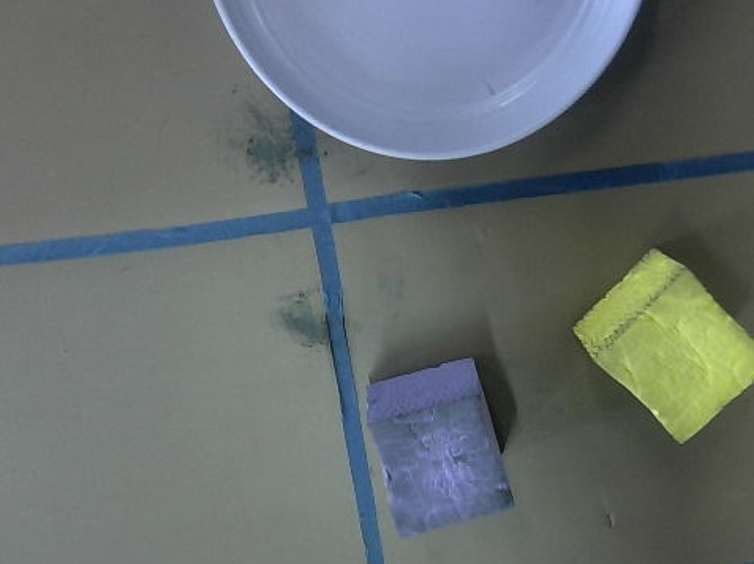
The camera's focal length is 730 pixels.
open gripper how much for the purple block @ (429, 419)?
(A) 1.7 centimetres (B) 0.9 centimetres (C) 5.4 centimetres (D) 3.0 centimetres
C
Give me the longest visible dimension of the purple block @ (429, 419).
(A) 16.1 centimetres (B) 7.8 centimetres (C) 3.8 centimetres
B
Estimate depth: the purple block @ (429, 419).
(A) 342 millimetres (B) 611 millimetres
A
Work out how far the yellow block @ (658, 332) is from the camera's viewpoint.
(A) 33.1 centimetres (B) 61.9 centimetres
A
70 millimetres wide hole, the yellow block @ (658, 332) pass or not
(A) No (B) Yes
B
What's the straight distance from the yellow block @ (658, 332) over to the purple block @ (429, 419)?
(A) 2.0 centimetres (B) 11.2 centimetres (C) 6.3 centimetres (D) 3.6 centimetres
B
